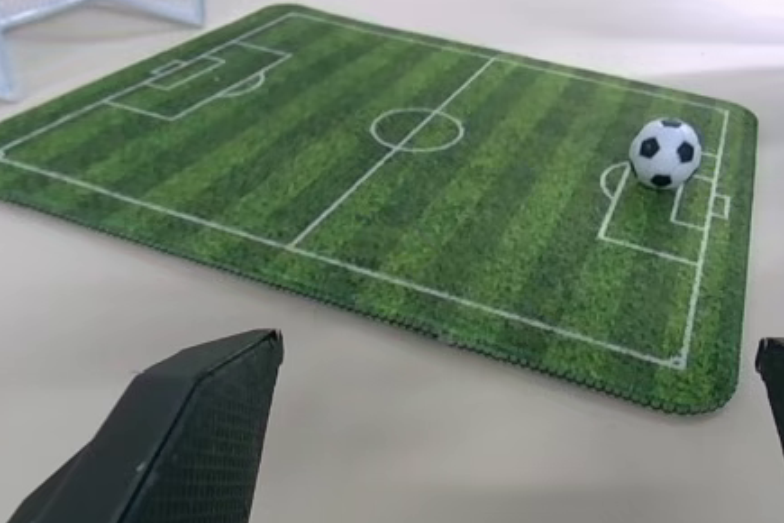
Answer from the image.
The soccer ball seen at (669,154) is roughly 2 centimeters across.
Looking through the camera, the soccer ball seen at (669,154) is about 23 centimeters away.
